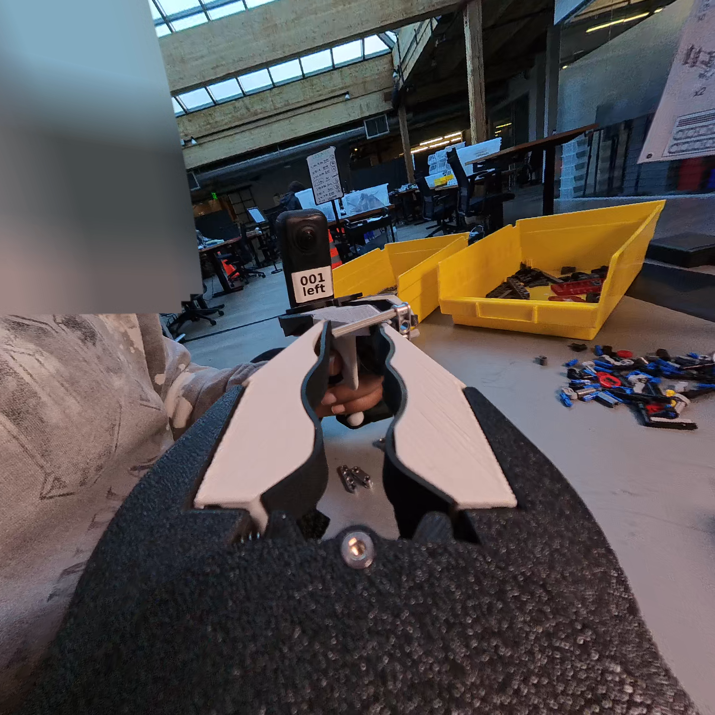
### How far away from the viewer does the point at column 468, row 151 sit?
3.59 meters

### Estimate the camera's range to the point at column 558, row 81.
4.69 meters

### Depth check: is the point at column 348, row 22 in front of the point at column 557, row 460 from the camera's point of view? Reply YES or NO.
NO

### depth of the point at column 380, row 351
0.13 meters

